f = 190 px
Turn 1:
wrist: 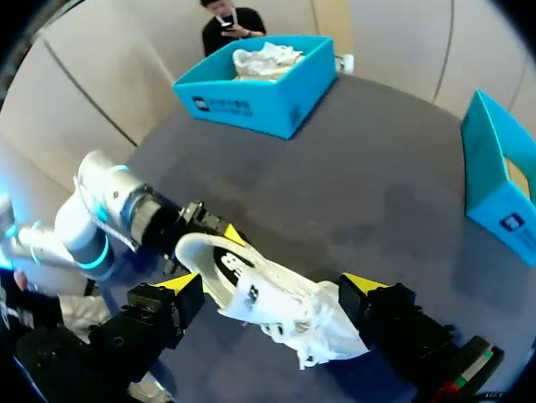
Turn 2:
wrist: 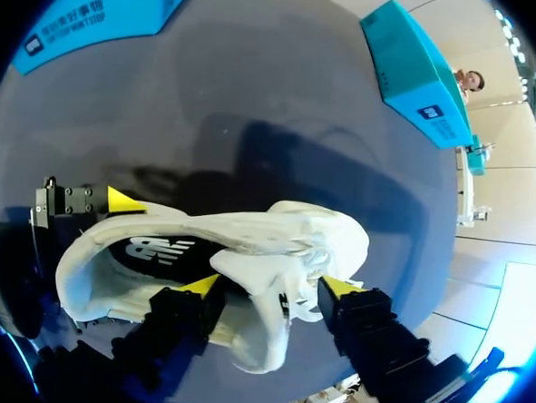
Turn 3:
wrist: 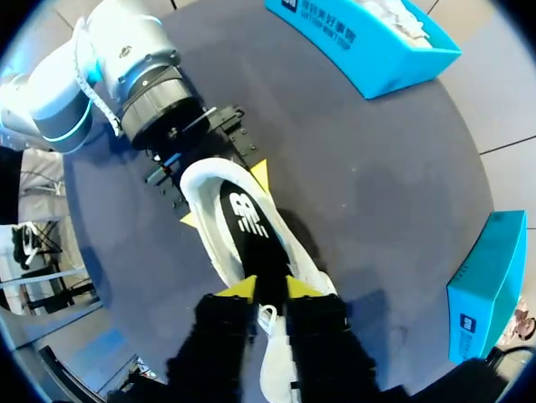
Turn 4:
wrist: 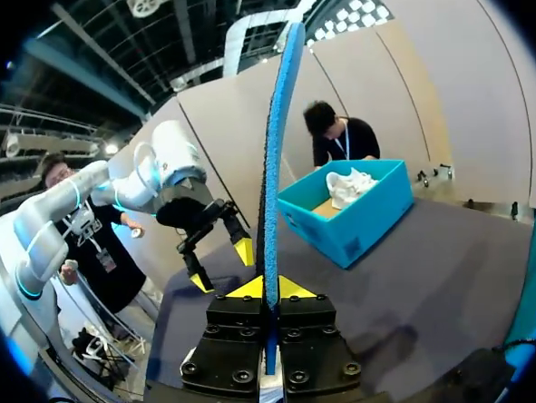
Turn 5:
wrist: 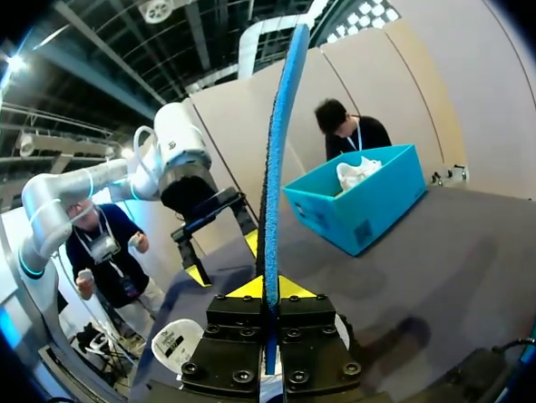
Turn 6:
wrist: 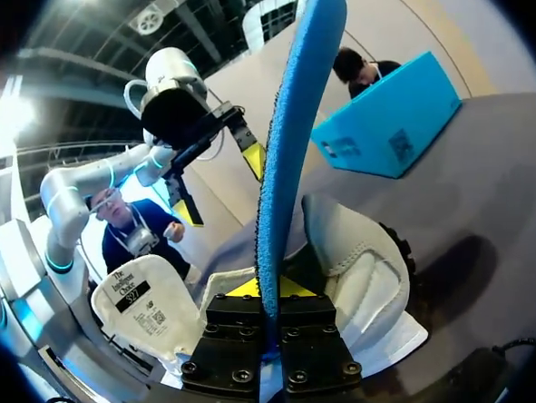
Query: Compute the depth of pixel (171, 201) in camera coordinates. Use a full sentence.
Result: The estimated depth of pixel (171, 201) from the camera is 20.9 cm.
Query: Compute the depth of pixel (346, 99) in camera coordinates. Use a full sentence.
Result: Relative to the camera, pixel (346, 99) sits at a depth of 150.5 cm.
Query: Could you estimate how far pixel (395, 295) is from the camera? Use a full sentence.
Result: The z-distance from the camera to pixel (395, 295) is 8.1 cm.
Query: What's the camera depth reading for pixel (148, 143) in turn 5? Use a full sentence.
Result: The z-distance from the camera to pixel (148, 143) in turn 5 is 169.0 cm.
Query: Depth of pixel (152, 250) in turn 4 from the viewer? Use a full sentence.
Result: Relative to the camera, pixel (152, 250) in turn 4 sits at a depth of 182.9 cm.
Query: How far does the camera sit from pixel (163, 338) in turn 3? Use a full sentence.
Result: The camera sees pixel (163, 338) in turn 3 at a depth of 23.7 cm.
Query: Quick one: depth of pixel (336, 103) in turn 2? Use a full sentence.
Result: Pixel (336, 103) in turn 2 is at a depth of 24.8 cm.
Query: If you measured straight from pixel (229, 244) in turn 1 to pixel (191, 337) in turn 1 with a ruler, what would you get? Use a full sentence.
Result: The vector from pixel (229, 244) in turn 1 to pixel (191, 337) in turn 1 has a length of 22.0 cm.
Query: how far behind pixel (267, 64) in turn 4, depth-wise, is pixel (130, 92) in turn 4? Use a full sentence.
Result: From the viewpoint, pixel (130, 92) in turn 4 is farther than pixel (267, 64) in turn 4 by approximately 215.5 cm.
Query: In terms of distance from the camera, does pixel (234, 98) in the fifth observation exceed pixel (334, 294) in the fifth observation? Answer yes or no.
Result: yes
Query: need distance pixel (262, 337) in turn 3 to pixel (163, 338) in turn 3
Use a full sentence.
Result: Between pixel (262, 337) in turn 3 and pixel (163, 338) in turn 3, the distance is 18.3 cm.
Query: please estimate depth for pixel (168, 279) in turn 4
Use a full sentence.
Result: The image puts pixel (168, 279) in turn 4 at a depth of 192.2 cm.
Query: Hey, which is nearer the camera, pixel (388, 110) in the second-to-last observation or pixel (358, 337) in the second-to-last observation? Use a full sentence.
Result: Looking at pixel (388, 110) in the second-to-last observation and pixel (358, 337) in the second-to-last observation, the camera sits closer to pixel (358, 337) in the second-to-last observation.
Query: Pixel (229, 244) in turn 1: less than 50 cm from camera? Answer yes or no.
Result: yes
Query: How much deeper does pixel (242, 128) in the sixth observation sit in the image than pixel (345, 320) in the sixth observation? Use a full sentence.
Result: Seen from the camera, pixel (242, 128) in the sixth observation lies further off than pixel (345, 320) in the sixth observation by about 11.9 cm.
